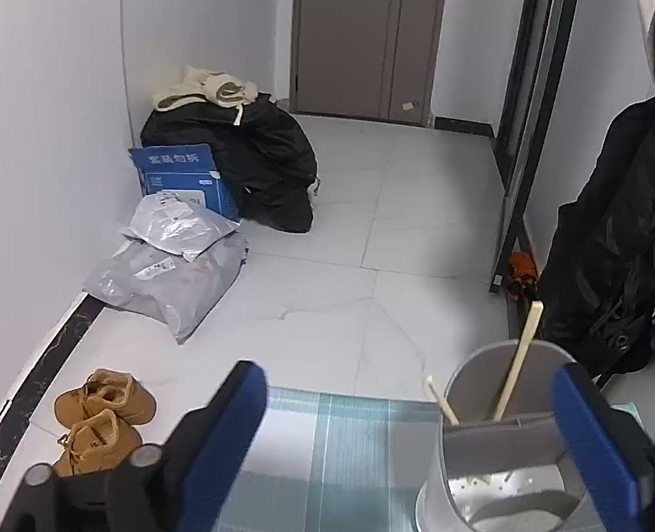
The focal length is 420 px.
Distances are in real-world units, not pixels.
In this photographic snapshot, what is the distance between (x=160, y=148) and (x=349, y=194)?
79.0cm

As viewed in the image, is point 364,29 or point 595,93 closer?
point 595,93

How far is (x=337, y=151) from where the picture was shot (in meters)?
2.023

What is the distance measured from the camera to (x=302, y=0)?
2107 mm

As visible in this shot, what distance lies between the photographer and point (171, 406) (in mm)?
884

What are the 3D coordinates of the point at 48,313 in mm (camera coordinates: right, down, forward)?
(-736, 120, 919)

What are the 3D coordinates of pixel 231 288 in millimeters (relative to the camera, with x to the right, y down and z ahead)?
(-280, 65, 1208)

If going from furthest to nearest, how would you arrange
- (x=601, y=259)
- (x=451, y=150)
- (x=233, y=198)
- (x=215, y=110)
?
(x=451, y=150)
(x=233, y=198)
(x=215, y=110)
(x=601, y=259)

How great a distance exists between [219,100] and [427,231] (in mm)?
838

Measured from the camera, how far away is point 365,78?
232.4 cm

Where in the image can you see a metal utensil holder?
[497,485]

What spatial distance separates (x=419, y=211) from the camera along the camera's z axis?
1.576m

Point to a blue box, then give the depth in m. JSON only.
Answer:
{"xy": [183, 178], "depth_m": 1.225}

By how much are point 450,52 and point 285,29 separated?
0.965 meters

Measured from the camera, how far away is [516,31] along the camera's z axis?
190.5 centimetres

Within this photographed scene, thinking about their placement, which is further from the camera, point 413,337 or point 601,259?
point 413,337

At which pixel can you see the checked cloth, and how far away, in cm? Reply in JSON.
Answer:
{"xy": [326, 485], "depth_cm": 34.5}

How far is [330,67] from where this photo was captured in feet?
7.635

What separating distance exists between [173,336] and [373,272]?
0.621m

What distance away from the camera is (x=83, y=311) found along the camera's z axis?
1.037 m

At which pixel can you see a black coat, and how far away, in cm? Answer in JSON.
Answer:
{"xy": [627, 233], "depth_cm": 40.8}
